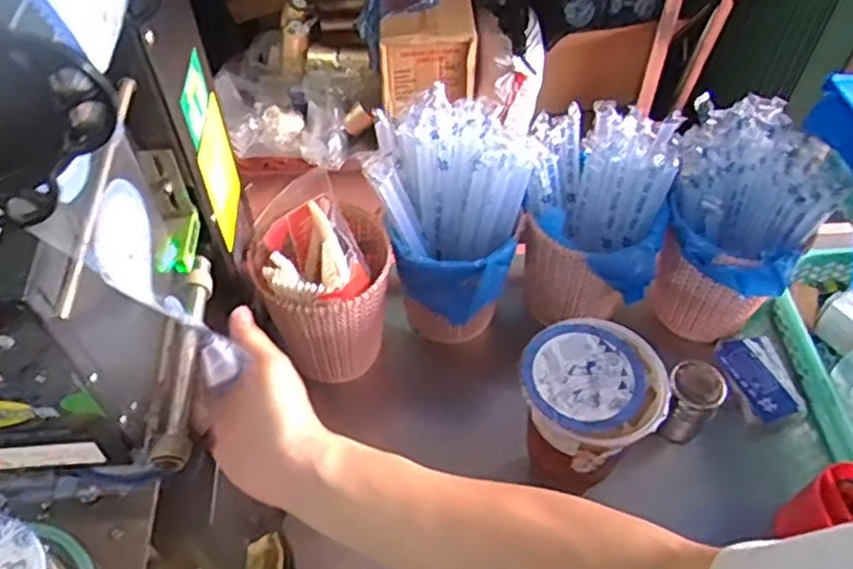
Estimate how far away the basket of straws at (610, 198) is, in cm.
75.7
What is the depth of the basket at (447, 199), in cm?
73.6
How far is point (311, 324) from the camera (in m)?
0.670
